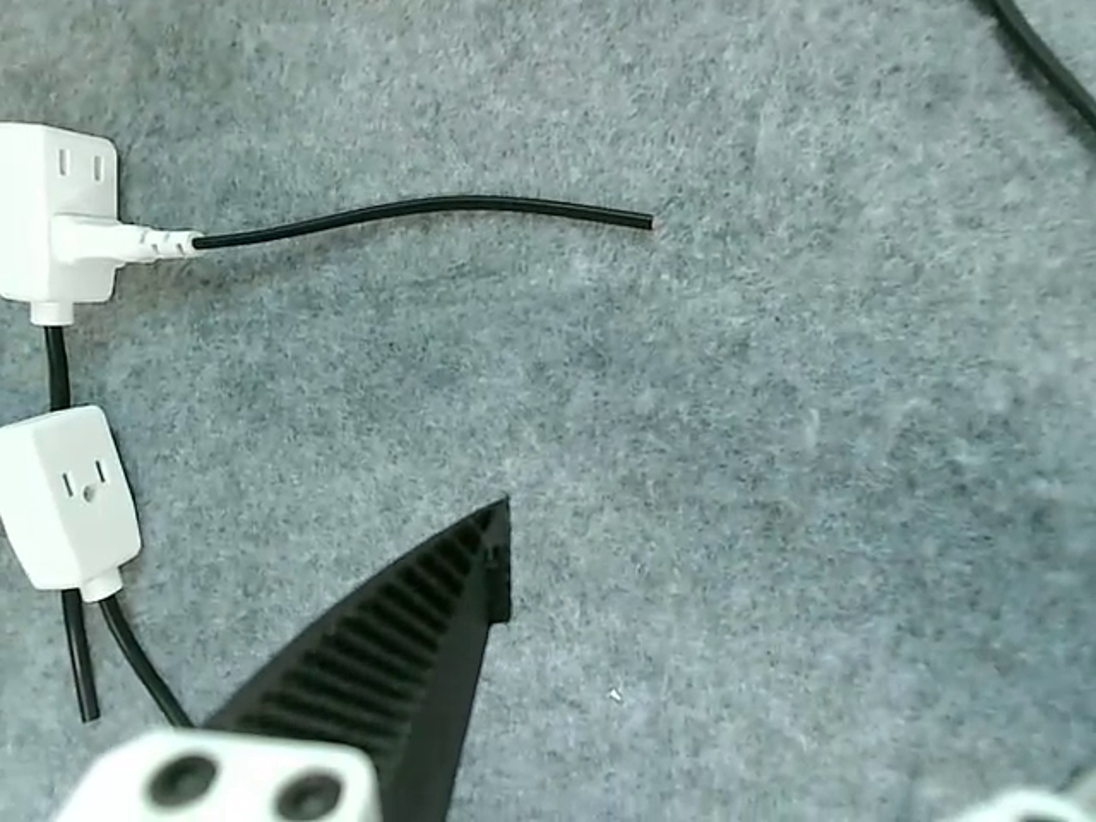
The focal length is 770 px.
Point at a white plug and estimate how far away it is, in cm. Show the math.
Pixel: (65, 500)
Edge pixels: (40, 416), (92, 600)
Apparent size = √((92 - 40)² + (600 - 416)²) = 191 px
True size ≈ 5.7 cm
Depth = focal length × true size / apparent size = 770 × 5.7 / 191 = 23.0 cm
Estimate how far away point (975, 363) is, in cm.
18.1
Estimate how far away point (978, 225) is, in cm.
18.0
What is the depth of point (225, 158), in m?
0.227
